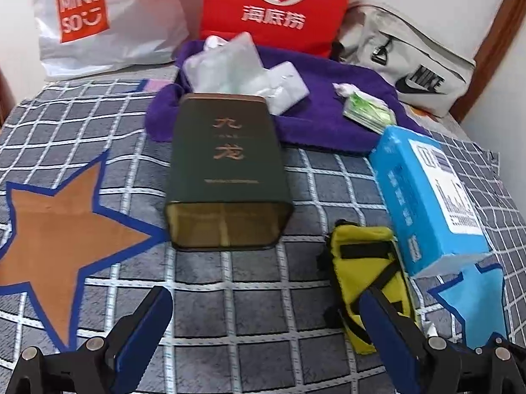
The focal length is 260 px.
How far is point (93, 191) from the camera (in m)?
0.192
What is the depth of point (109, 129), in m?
0.236
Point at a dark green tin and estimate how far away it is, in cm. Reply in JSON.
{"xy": [226, 170], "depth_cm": 15.6}
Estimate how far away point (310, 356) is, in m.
0.162
